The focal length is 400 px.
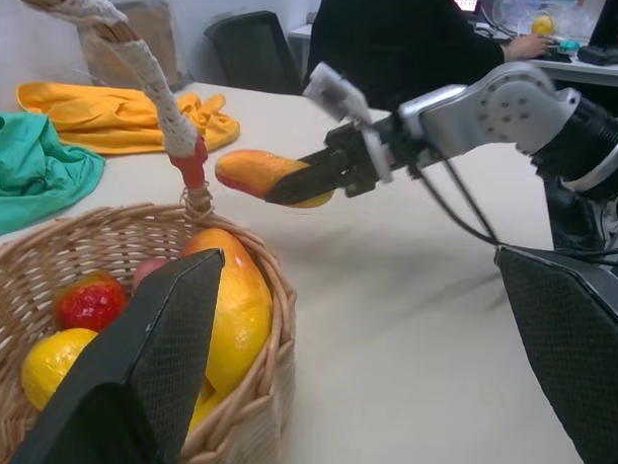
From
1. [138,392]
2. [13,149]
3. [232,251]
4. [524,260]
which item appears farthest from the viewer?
[13,149]

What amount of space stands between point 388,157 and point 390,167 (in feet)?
0.035

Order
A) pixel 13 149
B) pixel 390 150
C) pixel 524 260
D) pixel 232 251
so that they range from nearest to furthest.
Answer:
pixel 524 260, pixel 232 251, pixel 390 150, pixel 13 149

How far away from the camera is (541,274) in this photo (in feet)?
0.266

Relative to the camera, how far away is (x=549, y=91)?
0.289 meters

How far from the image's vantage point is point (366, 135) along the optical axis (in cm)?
31.1

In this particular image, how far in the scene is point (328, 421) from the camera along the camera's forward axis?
0.263 m

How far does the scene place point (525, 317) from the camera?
0.088 m

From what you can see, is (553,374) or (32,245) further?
(32,245)

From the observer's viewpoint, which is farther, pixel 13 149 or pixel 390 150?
pixel 13 149

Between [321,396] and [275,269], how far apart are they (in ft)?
0.334

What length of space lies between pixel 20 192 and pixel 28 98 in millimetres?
230

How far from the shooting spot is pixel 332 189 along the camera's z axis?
13.46 inches

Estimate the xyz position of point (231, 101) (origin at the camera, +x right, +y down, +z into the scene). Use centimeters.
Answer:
(-15.7, -26.2, 80.7)

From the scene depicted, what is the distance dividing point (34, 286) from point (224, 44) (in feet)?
2.844

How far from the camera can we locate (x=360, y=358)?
0.306 meters

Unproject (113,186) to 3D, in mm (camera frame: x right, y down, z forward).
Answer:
(-256, -59, 527)

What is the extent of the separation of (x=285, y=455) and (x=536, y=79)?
1.011 ft

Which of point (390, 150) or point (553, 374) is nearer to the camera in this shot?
point (553, 374)

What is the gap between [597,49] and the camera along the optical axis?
116.9cm

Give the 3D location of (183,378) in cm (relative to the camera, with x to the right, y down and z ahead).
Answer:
(-2.3, 2.7, 7.5)

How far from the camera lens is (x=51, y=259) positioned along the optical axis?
0.915 ft

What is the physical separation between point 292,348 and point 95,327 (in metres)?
0.154
